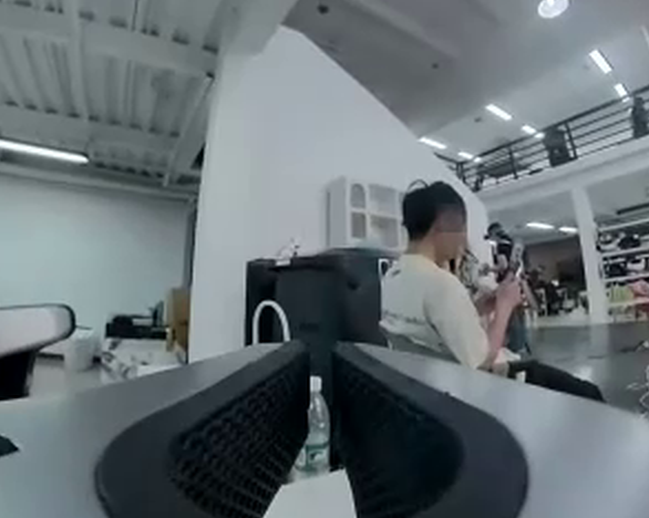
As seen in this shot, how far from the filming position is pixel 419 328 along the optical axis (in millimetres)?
961

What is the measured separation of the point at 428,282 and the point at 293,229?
198.0 cm

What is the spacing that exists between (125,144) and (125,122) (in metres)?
0.251

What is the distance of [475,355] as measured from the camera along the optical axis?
2.961 feet

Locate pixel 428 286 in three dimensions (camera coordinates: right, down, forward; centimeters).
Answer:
(29.2, 8.3, 94.1)

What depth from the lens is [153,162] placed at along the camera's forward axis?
4104mm

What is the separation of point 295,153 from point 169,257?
8.715 feet

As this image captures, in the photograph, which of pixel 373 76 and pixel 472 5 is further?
pixel 373 76

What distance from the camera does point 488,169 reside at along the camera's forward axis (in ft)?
20.051

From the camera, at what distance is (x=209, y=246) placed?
169.9cm

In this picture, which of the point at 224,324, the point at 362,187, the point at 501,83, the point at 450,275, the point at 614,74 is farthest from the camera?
the point at 501,83

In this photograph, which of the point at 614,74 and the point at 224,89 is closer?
the point at 224,89

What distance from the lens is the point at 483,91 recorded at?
538.3cm

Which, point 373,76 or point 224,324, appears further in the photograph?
point 373,76

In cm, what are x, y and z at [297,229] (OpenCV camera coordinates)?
(-22.6, -24.9, 284.5)

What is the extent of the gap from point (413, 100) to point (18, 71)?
253.87 inches

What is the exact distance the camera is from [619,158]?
4.050 metres

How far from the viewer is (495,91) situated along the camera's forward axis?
5.239m

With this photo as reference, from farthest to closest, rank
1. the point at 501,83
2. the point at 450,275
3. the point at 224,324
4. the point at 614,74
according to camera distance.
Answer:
the point at 501,83
the point at 614,74
the point at 224,324
the point at 450,275

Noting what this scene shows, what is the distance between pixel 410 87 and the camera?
6111 mm

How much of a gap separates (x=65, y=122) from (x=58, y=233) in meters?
1.595

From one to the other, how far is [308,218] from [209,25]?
174.7 centimetres

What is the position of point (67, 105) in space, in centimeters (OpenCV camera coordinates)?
(-270.5, -146.6, 271.5)
